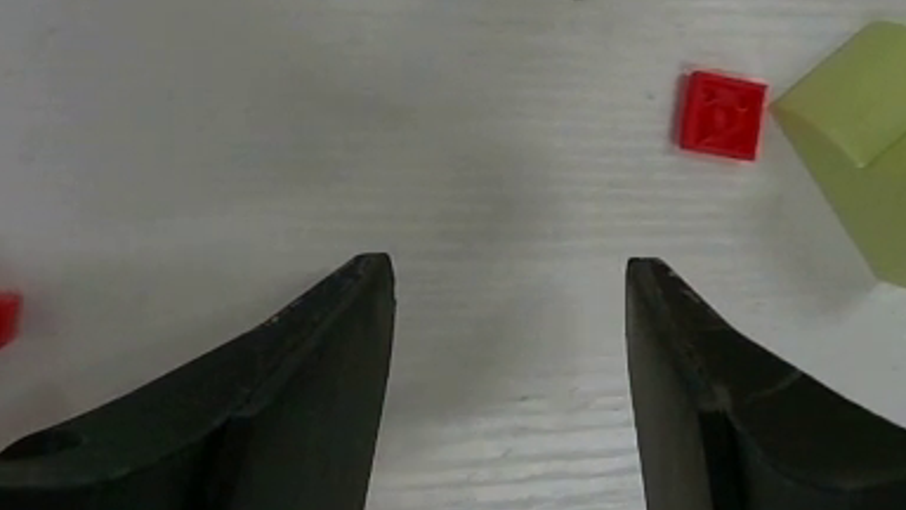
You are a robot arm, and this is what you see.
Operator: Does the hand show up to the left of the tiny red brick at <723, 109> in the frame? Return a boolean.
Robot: True
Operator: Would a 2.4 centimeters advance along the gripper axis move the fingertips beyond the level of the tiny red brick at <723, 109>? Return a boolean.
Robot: False
